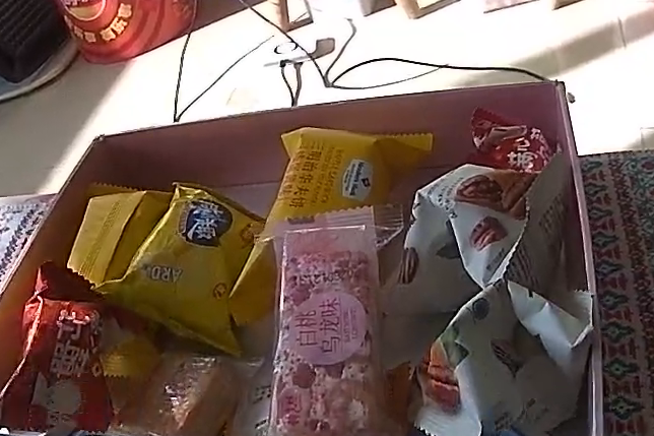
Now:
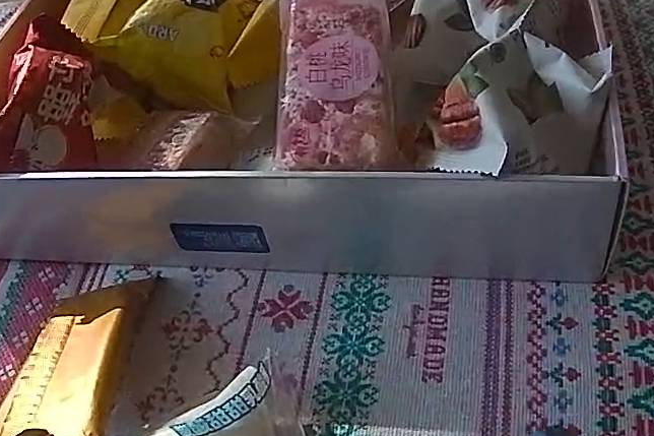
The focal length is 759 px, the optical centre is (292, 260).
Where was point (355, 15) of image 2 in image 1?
[345, 265]
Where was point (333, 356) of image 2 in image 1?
out of view
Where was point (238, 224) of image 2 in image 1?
out of view
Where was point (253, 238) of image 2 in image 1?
out of view
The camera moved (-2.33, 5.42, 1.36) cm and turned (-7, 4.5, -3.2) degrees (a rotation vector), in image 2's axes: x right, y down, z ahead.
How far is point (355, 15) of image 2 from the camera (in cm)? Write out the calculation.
Match in image 1: (345, 265)
Lens distortion: too large to triangulate
Depth ≈ 25.1 cm
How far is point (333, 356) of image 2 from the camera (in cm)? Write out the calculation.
Match in image 1: out of view, so can't triangulate
Depth ≈ 22.9 cm
